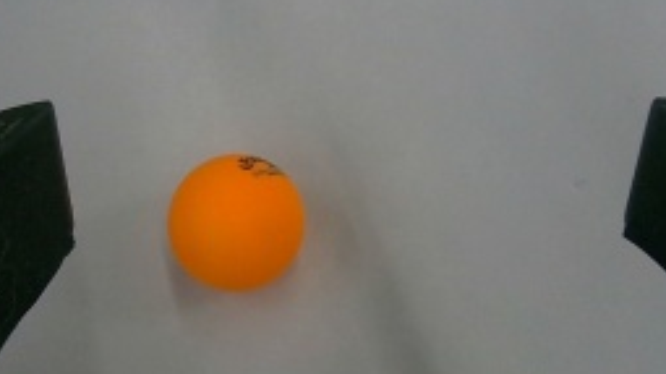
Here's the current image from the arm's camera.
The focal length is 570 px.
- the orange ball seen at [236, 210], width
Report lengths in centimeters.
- It's about 3.8 centimeters across.
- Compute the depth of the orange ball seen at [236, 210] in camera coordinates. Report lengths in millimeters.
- I'd say 155 millimeters.
